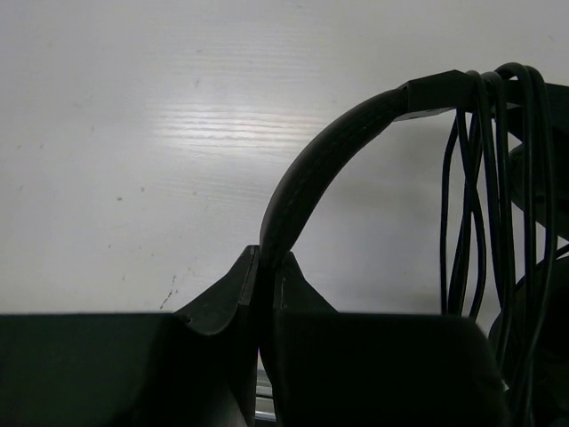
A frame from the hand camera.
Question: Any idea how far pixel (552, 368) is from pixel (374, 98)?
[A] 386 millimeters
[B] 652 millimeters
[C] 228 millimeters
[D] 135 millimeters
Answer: [D] 135 millimeters

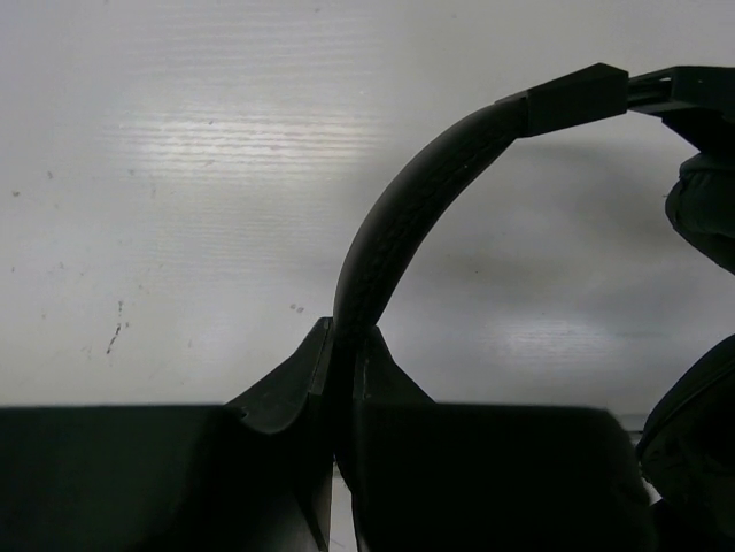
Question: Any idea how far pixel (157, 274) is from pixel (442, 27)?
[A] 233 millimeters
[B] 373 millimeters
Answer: [A] 233 millimeters

